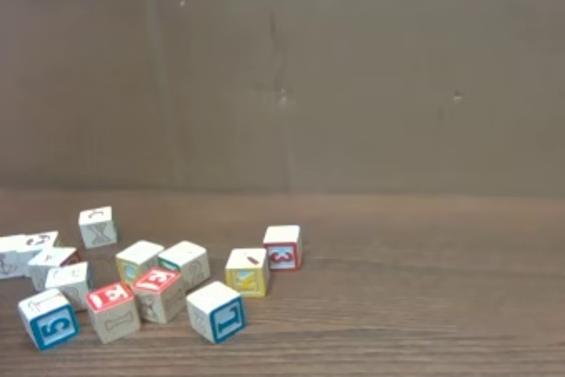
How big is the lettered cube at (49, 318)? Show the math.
True size ≈ 4.0 cm
Opposite edges: (39, 295), (59, 342)
Size in pixels = √((59 − 39)² + (342 − 295)²) = 51 px
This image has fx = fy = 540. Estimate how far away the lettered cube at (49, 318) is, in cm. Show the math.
Depth = focal length × true size / size in pixels = 540 × 4.0 / 51 = 42.4 cm
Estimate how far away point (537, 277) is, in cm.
46.0
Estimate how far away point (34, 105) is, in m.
0.66
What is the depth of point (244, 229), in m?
0.57
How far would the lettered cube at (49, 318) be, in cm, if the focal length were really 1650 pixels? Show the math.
Depth = focal length × true size / size in pixels = 1650 × 4.0 / 51 = 129.4 cm
